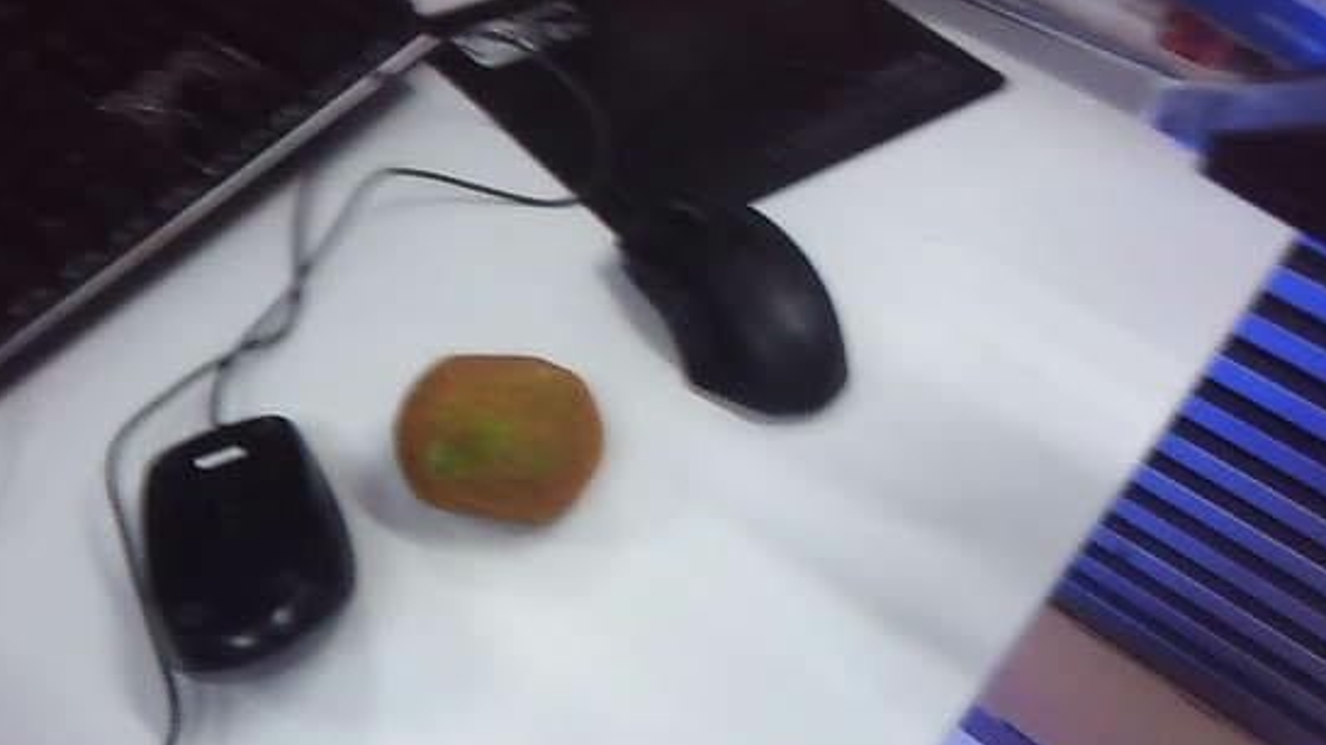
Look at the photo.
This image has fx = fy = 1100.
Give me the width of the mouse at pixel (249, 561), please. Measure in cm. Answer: My estimate is 5.7 cm.
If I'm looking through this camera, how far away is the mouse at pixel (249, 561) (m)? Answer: Roughly 0.315 m from the viewpoint.
